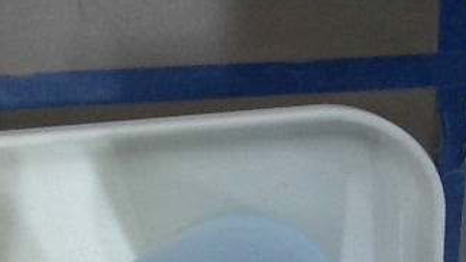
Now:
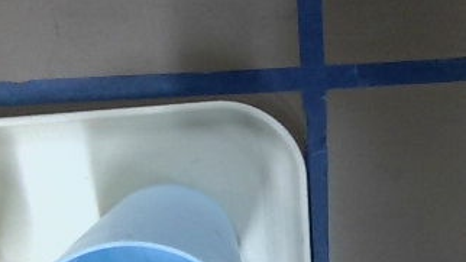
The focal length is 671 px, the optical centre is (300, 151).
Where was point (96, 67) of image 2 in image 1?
[138, 54]
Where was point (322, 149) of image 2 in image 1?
[459, 167]
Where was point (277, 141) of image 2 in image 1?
[402, 158]
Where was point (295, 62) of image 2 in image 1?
[431, 47]
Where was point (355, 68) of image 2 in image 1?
out of view
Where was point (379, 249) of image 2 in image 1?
out of view
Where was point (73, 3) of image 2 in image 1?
out of view
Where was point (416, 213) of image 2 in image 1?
out of view
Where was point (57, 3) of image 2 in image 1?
out of view
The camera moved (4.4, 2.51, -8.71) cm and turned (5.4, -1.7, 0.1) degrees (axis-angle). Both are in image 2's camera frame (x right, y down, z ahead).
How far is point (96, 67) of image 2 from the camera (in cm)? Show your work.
Same point in image 1: (138, 54)
Lens distortion: small
Without the rotation = (138, 54) rotated by (-5.4, 1.7, -0.1) degrees = (160, 119)
Parallax in x = 160 - 96 = 64 px
Pixels from centre = 160 - 300 = -140 px
Depth = (focal length * move right - pixels from centre * move ahead) / parallax = (671 * 4.4 - (-140) * (-8.71)) / 64 = (2952.4 - 1219.4) / 64 = 1733 / 64 = 27.1 cm
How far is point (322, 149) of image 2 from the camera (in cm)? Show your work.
Same point in image 1: (459, 167)
Lens distortion: small
Without the rotation = (459, 167) rotated by (-5.4, 1.7, -0.1) degrees = (481, 231)
Parallax in x = 481 - 322 = 159 px
Pixels from centre = 481 - 300 = 181 px
Depth = (focal length * move right - pixels from centre * move ahead) / parallax = (671 * 4.4 - 181 * (-8.71)) / 159 = (2952.4 - (-1576.51)) / 159 = 4528.91 / 159 = 28.5 cm
